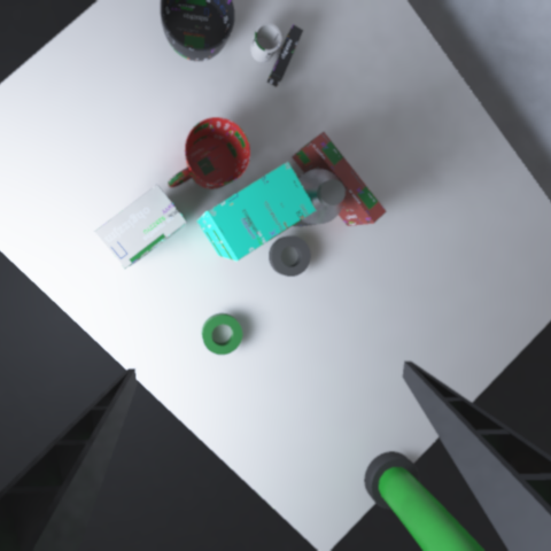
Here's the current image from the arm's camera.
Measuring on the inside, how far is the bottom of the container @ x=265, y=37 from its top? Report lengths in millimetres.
About 31 mm.

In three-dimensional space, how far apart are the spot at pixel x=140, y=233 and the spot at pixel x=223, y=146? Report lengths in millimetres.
About 206 mm.

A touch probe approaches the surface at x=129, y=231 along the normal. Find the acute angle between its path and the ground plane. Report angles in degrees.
About 90 degrees.

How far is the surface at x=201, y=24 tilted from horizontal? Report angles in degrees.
About 0 degrees.

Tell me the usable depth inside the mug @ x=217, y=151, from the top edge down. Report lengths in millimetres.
About 75 mm.

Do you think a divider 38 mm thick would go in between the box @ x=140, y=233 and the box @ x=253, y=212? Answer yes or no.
No.

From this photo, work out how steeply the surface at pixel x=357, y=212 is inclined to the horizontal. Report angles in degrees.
About 89 degrees.

